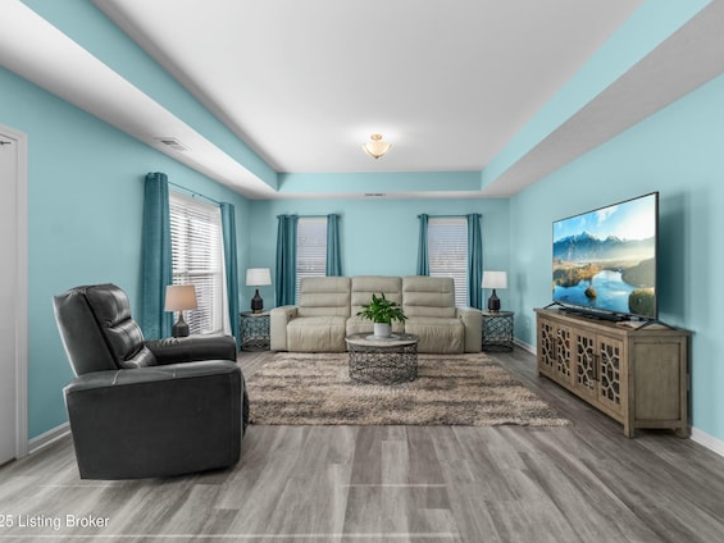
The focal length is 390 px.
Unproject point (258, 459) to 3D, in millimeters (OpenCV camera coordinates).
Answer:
(-629, 1146, 2419)

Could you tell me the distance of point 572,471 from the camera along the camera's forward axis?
7.16 feet

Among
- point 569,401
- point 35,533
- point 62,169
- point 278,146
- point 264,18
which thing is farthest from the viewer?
point 278,146

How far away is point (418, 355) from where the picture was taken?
5183 millimetres

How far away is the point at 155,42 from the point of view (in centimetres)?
260

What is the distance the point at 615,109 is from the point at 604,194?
996 millimetres

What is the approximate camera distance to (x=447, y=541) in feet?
5.38

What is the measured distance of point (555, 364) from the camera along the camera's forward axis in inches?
147

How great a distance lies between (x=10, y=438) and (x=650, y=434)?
162 inches

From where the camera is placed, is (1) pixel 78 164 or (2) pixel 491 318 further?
(2) pixel 491 318

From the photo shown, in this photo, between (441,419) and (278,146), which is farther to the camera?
(278,146)

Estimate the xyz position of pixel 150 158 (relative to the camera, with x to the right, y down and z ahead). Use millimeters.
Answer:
(-2038, -1097, 3882)

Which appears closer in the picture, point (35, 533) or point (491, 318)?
point (35, 533)

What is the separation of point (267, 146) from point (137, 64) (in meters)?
2.16

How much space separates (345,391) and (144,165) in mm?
2842

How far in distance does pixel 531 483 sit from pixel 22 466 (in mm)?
2922

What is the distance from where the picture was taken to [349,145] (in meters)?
4.64

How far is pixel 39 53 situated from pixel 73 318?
147 centimetres

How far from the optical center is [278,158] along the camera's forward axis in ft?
17.1

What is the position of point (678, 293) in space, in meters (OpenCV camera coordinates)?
(2.25, 0.16, 2.70)

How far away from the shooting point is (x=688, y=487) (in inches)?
78.7

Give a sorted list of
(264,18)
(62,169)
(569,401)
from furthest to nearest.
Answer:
1. (569,401)
2. (62,169)
3. (264,18)

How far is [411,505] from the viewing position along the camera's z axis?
1.90m
